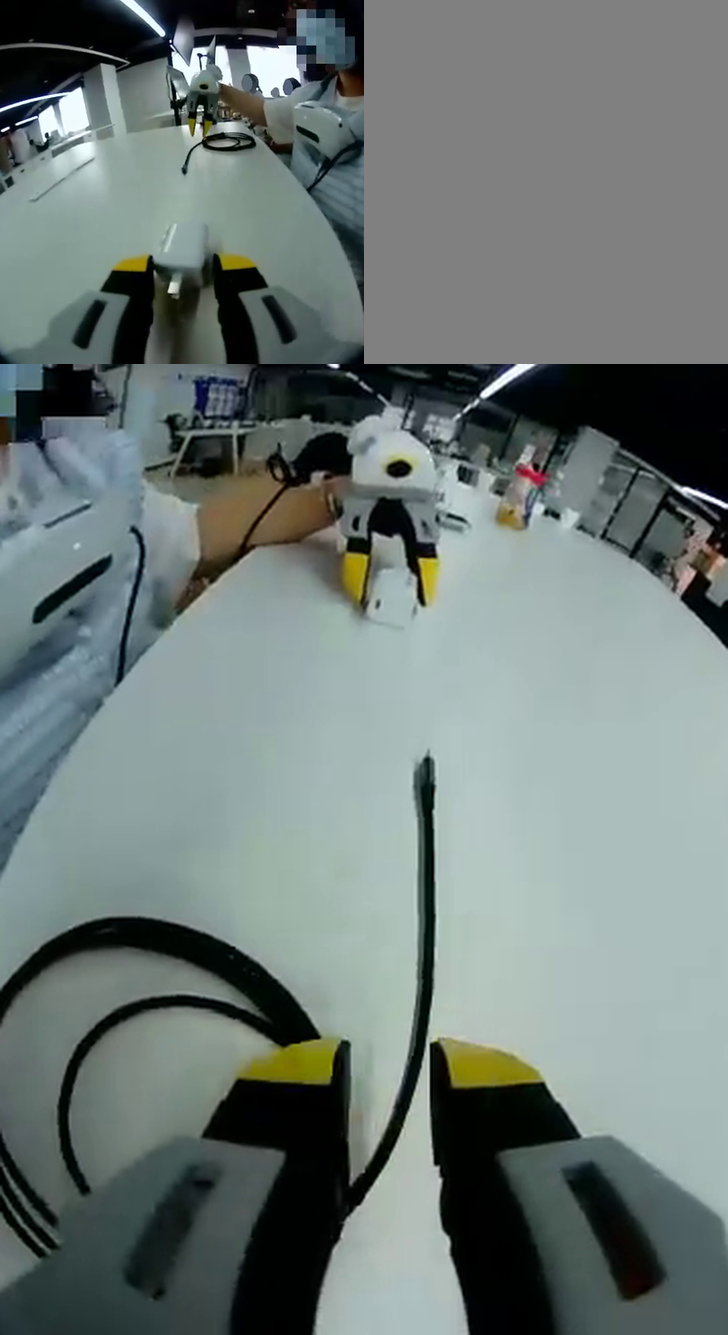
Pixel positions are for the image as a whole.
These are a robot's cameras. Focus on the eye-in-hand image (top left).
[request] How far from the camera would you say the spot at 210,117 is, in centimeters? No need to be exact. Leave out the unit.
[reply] 39
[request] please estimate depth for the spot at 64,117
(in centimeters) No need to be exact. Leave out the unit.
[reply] 471
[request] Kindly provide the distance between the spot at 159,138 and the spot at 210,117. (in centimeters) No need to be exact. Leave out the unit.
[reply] 30
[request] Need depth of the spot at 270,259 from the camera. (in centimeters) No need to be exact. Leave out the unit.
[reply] 12
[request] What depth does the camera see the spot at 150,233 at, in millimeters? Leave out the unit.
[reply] 173
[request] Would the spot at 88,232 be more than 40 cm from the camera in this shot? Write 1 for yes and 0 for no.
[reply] 0
